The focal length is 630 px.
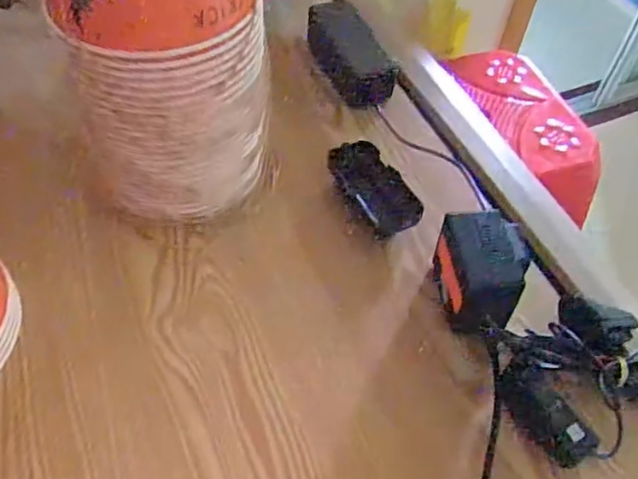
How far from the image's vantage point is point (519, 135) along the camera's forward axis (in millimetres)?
983

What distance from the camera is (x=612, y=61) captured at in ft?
6.263

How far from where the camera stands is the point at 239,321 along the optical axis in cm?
52.4

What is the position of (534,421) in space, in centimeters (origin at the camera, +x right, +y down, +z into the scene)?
(15.7, 13.3, 46.2)

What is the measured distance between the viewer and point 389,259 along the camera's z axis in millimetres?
576

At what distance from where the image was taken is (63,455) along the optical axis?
0.449 metres

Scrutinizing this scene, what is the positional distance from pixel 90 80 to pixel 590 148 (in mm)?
753

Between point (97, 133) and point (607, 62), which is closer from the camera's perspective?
point (97, 133)

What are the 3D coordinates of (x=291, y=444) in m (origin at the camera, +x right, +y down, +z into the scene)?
(-0.020, 0.150, 0.464)

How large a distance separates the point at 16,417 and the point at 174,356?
12.0 cm

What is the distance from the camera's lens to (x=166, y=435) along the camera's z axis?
18.23 inches

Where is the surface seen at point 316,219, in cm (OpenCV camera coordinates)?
(-0.2, -1.9, 60.5)

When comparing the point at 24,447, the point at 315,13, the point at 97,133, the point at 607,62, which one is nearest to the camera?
the point at 24,447

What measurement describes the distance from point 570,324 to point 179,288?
319mm

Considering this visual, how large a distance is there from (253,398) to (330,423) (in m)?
0.061

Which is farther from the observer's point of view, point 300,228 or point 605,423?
point 300,228

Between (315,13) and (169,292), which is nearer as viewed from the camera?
(169,292)

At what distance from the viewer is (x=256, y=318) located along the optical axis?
52.9 centimetres

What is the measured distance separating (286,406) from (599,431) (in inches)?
9.00

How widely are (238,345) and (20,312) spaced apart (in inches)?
6.93

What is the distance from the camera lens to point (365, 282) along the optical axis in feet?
1.847

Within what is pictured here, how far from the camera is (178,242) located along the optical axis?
570mm

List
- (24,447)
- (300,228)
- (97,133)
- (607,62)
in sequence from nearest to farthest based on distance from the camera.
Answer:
(24,447), (97,133), (300,228), (607,62)
